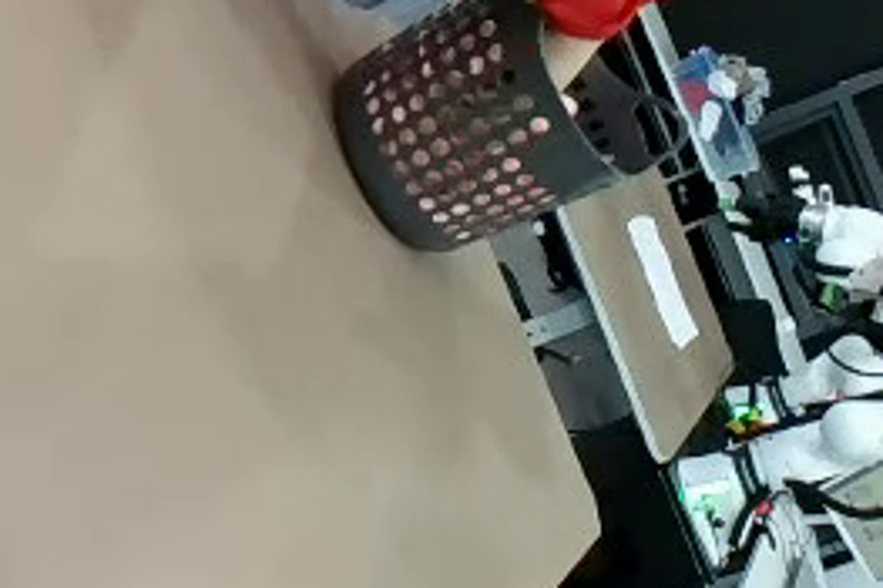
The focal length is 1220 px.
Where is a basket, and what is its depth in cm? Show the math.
Position in the image: (465, 132)
Edge pixels: (419, 23), (530, 215)
Span in pixels = √((530 - 419)² + (215 - 23)²) = 222 px
Physical span ≈ 18.3 cm
Depth = focal length · physical span / span in pixels = 1220 · 18.3 / 222 = 100.6 cm
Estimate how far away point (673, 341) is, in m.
2.485
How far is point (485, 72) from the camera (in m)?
0.917
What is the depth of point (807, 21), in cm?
473.1
